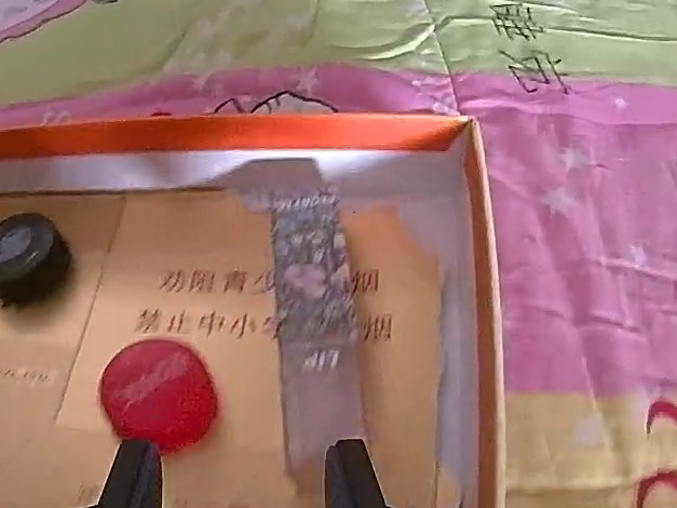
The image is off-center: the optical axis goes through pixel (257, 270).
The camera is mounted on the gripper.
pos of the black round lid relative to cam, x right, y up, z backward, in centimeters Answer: -7.0, 1.0, -20.1
